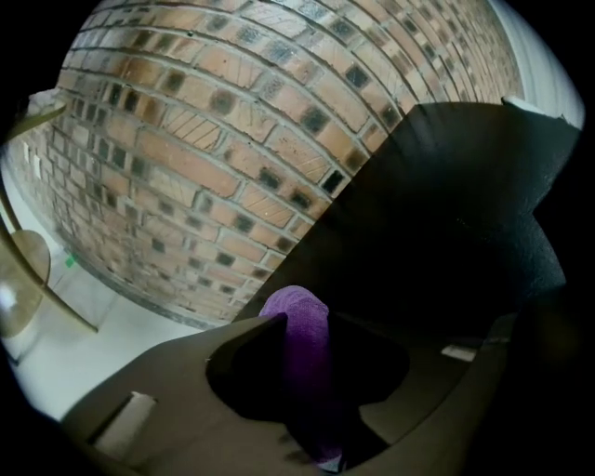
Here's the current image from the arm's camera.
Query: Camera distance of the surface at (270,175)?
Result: 24.0 centimetres.
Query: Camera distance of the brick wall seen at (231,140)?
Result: 19.4 centimetres.
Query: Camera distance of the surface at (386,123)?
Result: 20.4 centimetres.
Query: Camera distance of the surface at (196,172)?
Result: 20.9 centimetres.
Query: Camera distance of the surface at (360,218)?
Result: 20.4 centimetres.
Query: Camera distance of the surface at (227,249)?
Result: 31.8 centimetres.
